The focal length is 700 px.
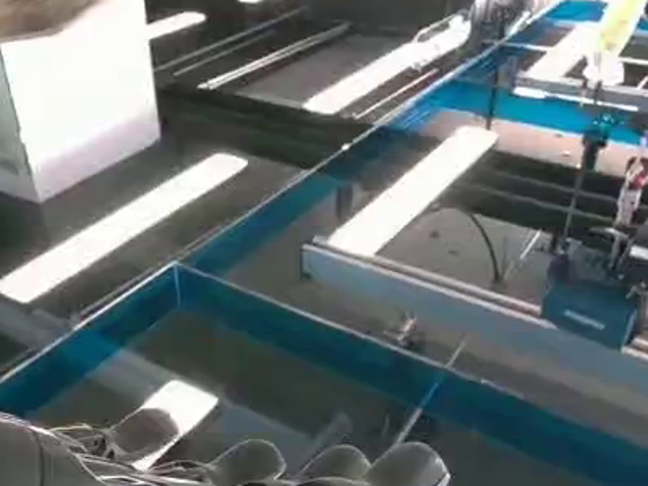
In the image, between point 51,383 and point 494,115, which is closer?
point 51,383

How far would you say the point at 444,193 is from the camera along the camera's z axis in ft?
11.838

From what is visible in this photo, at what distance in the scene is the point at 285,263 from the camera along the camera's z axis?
3094 mm

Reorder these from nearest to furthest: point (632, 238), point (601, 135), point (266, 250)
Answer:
point (632, 238) < point (266, 250) < point (601, 135)

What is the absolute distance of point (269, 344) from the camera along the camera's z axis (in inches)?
101.66

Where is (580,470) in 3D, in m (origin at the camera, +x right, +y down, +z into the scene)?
(0.768, 0.687, 2.135)

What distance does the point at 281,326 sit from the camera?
2.516 metres

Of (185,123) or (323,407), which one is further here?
(185,123)

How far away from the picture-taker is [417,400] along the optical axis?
92.55 inches

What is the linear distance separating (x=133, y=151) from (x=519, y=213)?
7.260 ft

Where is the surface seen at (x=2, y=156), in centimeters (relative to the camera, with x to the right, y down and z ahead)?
(-172.2, -46.7, 362.5)

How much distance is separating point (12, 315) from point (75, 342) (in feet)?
2.228

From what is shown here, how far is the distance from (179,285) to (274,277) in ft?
1.568

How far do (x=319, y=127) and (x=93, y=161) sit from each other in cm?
131.7

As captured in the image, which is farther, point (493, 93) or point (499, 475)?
point (493, 93)

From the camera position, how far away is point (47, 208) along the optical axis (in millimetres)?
3650

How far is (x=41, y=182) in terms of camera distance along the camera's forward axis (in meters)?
3.613

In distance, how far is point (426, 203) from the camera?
130.45 inches

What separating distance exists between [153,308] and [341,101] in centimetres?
223.9

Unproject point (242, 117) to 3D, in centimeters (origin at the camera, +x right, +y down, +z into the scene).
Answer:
(-51.5, -77.3, 434.3)

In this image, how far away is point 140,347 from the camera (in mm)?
2580

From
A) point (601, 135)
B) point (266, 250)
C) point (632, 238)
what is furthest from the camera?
point (601, 135)

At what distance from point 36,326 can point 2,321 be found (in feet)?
0.749
